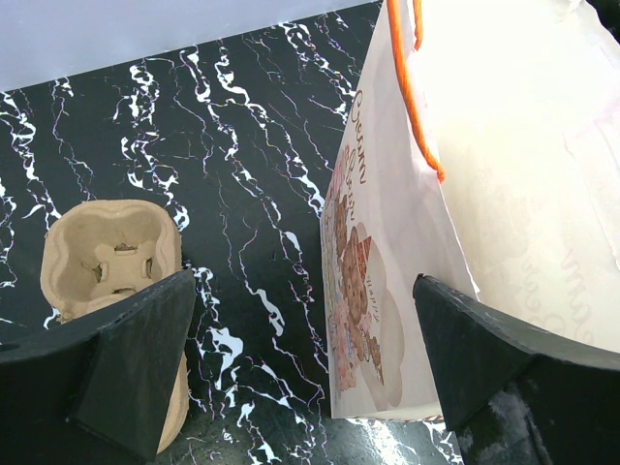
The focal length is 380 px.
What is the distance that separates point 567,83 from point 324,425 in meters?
0.319

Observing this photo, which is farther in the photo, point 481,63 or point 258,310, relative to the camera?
point 258,310

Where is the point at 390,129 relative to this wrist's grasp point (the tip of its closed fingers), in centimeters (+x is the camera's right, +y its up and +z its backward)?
(4.0, 7.0, -3.0)

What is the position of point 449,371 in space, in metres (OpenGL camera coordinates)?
(0.042, -0.042, -0.116)

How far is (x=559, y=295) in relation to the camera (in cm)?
22.2

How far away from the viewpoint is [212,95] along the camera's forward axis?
19.76 inches

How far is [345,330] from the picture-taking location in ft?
0.936

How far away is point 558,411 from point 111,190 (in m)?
0.455

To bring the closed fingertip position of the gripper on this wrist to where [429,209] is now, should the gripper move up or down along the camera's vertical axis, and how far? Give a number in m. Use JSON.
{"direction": "up", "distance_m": 0.029}

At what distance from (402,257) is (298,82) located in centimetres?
42.8

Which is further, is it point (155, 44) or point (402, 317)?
point (155, 44)

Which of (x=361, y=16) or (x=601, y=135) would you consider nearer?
(x=601, y=135)

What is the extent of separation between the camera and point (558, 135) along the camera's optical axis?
0.222m

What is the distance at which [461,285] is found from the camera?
0.123 meters

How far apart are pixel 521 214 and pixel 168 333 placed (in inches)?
8.76

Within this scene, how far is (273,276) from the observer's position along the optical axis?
399 millimetres

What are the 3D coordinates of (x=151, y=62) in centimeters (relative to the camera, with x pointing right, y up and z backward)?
(-22.1, 24.0, -51.7)

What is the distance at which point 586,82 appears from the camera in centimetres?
20.7

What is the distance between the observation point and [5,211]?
1.310 ft

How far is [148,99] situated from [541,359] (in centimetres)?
52.8

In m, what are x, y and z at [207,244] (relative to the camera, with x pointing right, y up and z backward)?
(-0.112, -0.009, -0.407)

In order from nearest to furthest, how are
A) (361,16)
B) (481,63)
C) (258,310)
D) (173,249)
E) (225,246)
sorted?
(481,63) < (173,249) < (258,310) < (225,246) < (361,16)

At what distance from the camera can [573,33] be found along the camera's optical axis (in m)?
0.208

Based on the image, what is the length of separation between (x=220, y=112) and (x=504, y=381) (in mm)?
477

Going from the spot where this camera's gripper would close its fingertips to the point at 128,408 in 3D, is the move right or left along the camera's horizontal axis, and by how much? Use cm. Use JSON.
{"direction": "left", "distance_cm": 4.4}

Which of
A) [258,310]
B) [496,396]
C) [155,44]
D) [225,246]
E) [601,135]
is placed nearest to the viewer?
[496,396]

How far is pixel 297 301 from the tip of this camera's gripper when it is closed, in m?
0.245
